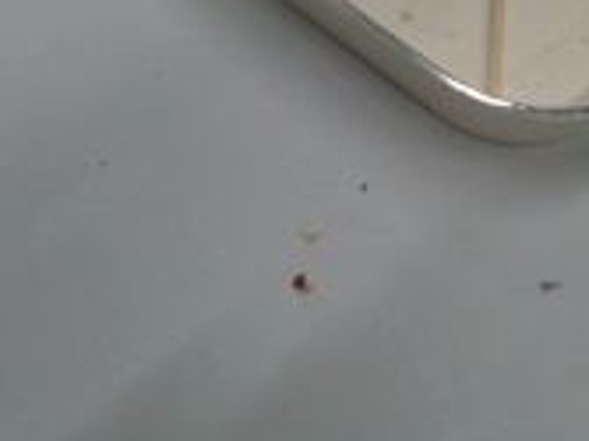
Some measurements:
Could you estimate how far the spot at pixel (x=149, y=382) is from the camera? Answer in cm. About 13 cm
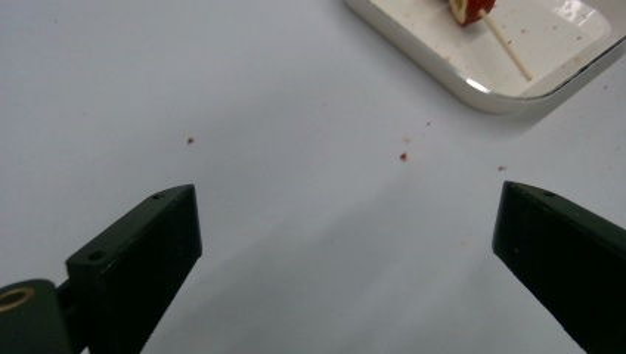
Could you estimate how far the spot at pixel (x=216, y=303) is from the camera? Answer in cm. About 12 cm
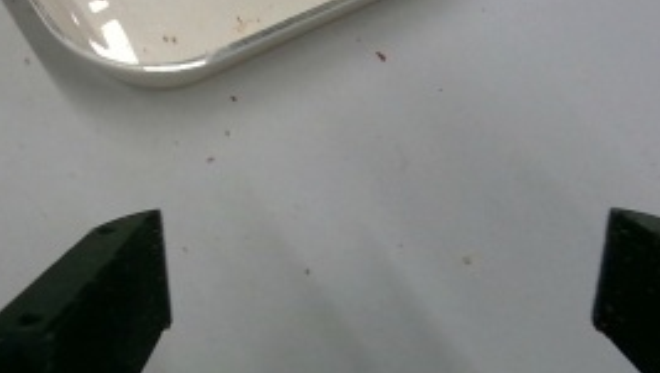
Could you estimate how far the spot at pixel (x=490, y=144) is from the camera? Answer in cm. About 17 cm
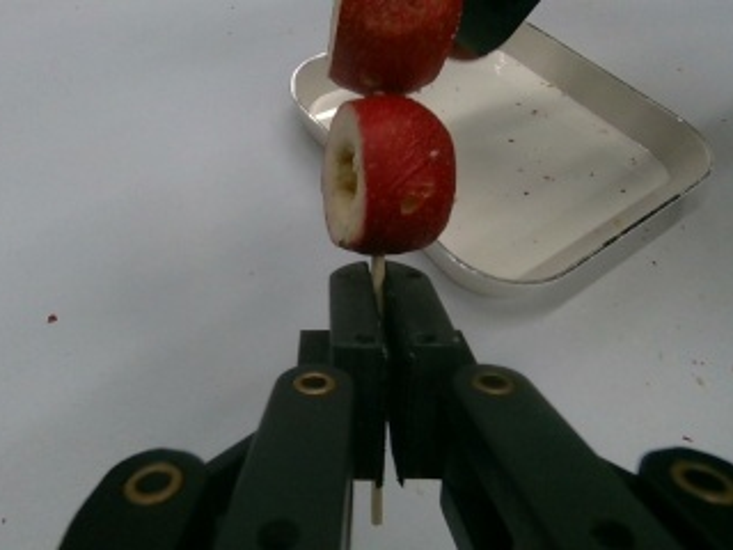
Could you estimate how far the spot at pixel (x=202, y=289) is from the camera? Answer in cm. About 17 cm
